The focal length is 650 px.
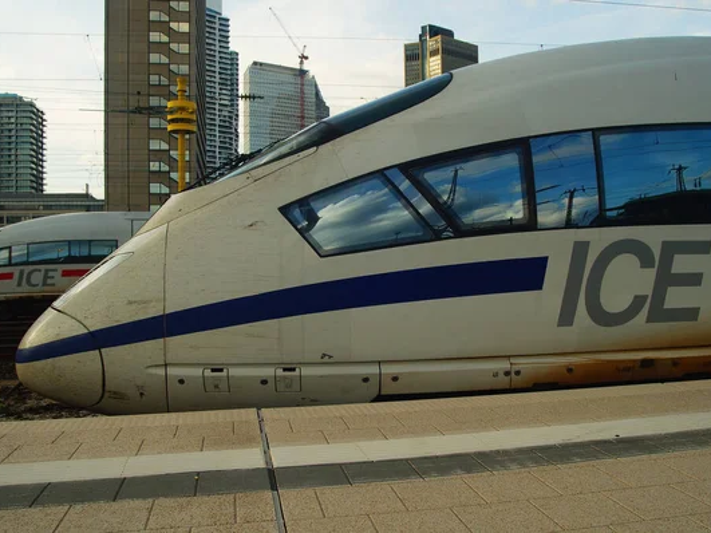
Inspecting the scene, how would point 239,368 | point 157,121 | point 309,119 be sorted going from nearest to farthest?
point 239,368, point 157,121, point 309,119

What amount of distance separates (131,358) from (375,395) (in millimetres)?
1810

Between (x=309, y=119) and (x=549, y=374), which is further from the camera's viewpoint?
(x=309, y=119)

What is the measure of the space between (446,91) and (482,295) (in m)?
1.79

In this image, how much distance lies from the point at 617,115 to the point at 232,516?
175 inches

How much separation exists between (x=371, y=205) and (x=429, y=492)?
2572mm

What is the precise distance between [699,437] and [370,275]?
2.41m

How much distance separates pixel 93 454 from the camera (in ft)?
11.5

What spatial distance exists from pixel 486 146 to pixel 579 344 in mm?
1773

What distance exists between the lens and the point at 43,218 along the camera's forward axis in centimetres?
1810

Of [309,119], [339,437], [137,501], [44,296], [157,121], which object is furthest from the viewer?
[309,119]

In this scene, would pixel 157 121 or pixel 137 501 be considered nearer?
pixel 137 501

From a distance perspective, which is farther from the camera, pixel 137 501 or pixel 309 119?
pixel 309 119

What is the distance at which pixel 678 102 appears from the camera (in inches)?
217

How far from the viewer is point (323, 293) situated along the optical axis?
16.0ft

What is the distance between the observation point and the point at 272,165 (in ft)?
17.2

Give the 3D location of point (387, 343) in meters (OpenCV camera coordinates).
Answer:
(0.24, 0.58, 4.95)

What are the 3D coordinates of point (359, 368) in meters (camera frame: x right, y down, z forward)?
(0.03, 0.77, 4.92)

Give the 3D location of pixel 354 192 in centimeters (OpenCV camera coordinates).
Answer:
(-1, -58, 511)

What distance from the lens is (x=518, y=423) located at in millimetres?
3989

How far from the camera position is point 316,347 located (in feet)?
16.1

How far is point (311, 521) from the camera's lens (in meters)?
2.70

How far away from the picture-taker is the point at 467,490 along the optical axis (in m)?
2.99
